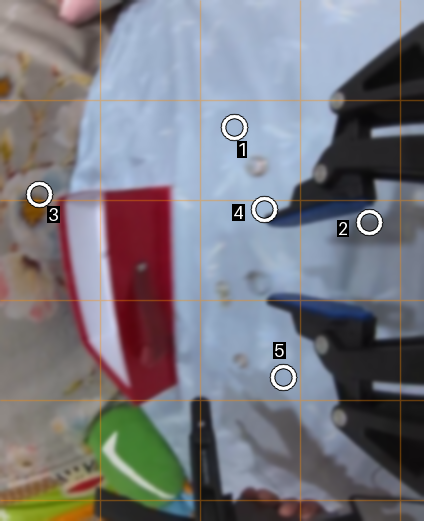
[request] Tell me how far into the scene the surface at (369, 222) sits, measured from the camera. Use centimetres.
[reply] 13.5 centimeters
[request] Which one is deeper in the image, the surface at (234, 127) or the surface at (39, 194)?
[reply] the surface at (39, 194)
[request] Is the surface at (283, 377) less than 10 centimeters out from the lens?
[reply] nope
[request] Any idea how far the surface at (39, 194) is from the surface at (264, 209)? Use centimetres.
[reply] 50.4 centimeters
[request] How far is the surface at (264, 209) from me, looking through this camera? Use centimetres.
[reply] 20.2 centimeters
